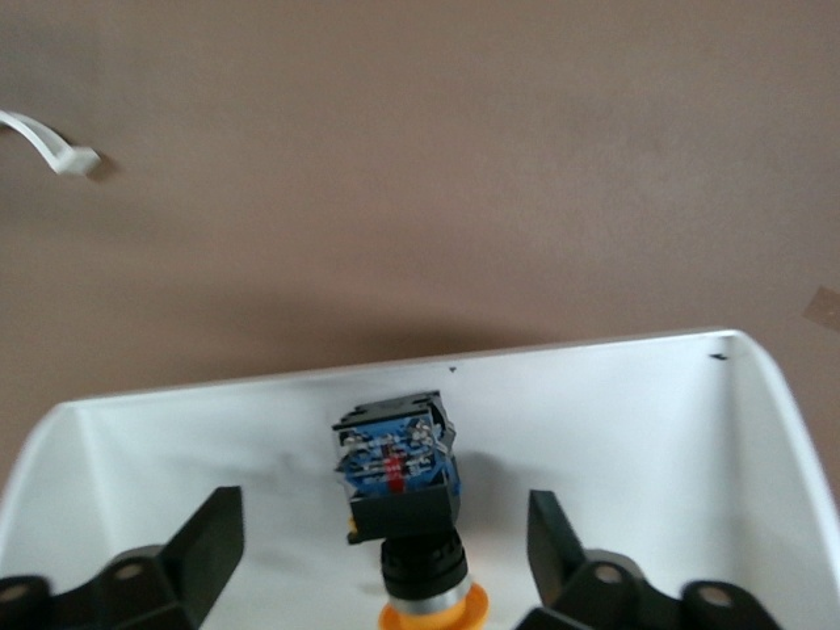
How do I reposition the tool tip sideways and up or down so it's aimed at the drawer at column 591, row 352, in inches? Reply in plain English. The end effector points straight at the drawer at column 591, row 352 after shifting 2.8 inches right and 1.7 inches up.
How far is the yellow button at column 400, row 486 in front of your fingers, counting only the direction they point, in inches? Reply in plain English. The yellow button at column 400, row 486 lies ahead of the gripper tips, along the gripper axis, by 0.5 inches.
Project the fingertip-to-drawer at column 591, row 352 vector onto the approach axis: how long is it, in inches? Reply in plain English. Moving straight along its axis, the tool tip reaches the level of the drawer at column 591, row 352 after 1.0 inches.
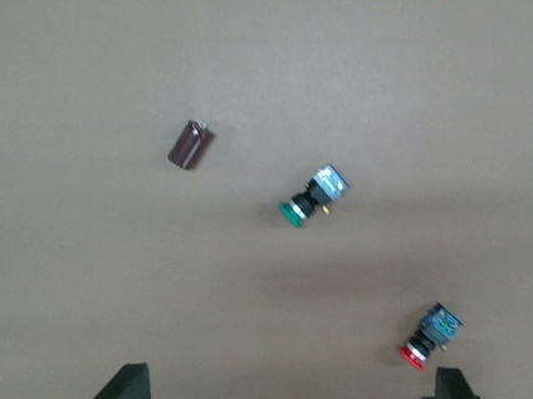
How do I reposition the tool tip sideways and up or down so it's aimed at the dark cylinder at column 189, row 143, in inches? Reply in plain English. The end effector points straight at the dark cylinder at column 189, row 143 after shifting 5.6 inches left and 3.1 inches up.
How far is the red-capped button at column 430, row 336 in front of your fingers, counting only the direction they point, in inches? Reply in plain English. The red-capped button at column 430, row 336 lies ahead of the gripper tips, along the gripper axis, by 15.7 inches.
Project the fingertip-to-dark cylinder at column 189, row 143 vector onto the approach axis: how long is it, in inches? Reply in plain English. Moving straight along its axis, the tool tip reaches the level of the dark cylinder at column 189, row 143 after 15.5 inches.
